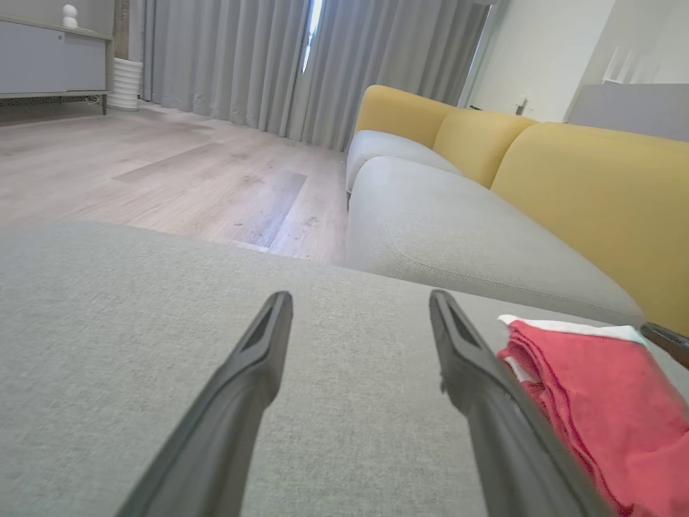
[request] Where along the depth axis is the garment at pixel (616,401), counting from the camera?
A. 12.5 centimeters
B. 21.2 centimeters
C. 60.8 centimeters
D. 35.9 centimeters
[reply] B.
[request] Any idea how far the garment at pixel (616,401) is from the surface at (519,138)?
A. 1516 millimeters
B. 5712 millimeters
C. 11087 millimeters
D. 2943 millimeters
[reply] A.
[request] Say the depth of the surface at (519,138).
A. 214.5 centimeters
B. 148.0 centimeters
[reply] B.
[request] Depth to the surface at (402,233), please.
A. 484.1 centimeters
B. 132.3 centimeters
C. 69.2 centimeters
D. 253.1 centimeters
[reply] C.
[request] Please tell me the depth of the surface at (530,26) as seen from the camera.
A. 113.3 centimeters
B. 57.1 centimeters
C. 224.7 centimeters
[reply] C.
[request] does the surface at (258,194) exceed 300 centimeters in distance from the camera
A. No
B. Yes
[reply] A.
